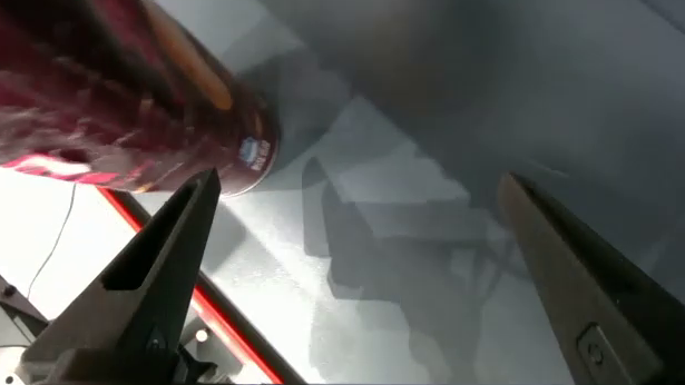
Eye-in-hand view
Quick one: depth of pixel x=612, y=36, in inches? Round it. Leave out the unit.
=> 9
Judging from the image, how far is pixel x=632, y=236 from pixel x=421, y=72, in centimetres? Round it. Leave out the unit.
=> 16
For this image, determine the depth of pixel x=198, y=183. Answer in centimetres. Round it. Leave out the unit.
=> 11
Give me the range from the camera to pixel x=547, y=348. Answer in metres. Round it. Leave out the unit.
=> 0.21
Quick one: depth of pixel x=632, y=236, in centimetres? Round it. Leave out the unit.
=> 21
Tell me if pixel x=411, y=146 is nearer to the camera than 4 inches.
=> no
